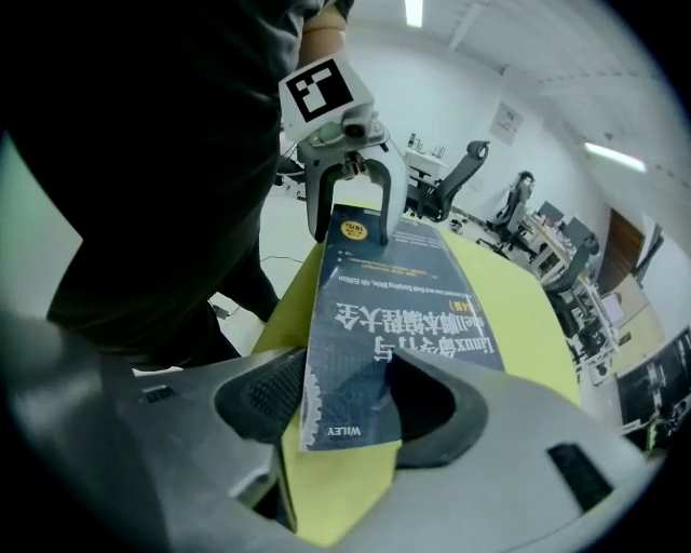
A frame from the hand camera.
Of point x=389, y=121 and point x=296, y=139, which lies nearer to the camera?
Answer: Point x=296, y=139.
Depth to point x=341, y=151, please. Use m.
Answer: It's 0.15 meters away.
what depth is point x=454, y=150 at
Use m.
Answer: Depth: 2.06 meters.
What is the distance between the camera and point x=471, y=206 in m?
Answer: Roughly 2.54 meters from the viewpoint.
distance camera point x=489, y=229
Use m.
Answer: 2.62 meters from the camera.
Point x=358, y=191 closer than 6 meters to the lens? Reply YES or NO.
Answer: YES
